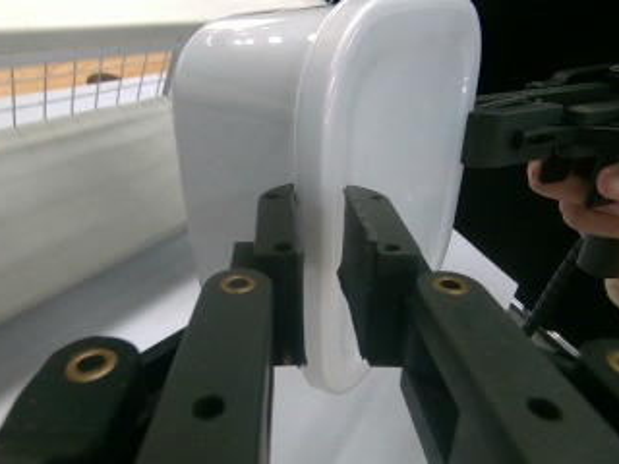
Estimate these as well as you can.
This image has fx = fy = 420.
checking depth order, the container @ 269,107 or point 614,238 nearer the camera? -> The container @ 269,107
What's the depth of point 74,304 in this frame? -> About 29.7 centimetres
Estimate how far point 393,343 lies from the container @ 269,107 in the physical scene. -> About 8.0 centimetres
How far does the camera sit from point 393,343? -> About 8.8 centimetres
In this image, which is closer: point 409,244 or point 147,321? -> Point 409,244
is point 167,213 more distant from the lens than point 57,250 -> Yes
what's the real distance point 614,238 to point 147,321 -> About 30.9 centimetres
